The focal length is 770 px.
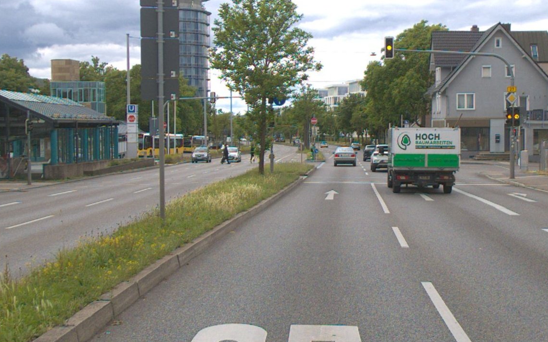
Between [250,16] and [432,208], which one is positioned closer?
[432,208]

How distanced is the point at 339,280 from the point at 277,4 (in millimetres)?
23079

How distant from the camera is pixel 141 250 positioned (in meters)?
9.48

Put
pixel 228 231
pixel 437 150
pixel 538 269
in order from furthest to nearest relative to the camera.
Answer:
pixel 437 150
pixel 228 231
pixel 538 269

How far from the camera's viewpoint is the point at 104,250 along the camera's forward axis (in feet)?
30.4

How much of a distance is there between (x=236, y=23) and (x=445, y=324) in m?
24.3

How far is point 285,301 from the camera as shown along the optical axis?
779cm

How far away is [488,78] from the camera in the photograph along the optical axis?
7025cm

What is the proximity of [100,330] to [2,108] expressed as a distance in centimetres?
4448

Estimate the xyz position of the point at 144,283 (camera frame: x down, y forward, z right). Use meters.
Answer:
(1.09, 7.98, -1.30)

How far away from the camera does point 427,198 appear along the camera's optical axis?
76.0 feet

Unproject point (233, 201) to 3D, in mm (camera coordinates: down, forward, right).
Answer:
(616, 16562, -857)

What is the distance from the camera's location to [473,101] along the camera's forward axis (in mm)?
70504

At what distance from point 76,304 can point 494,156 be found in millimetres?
66002

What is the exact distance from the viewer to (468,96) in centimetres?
7062

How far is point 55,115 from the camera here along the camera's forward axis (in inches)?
1631

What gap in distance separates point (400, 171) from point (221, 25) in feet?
33.6

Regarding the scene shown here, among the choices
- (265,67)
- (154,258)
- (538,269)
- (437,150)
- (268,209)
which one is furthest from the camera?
(265,67)

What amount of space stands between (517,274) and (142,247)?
4585 millimetres

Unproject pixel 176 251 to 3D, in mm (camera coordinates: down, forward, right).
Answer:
(983, 9994, -1242)

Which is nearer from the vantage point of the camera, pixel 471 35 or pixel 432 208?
pixel 432 208

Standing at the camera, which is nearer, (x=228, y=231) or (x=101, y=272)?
(x=101, y=272)

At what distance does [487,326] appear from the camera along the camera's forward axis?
6.66 m
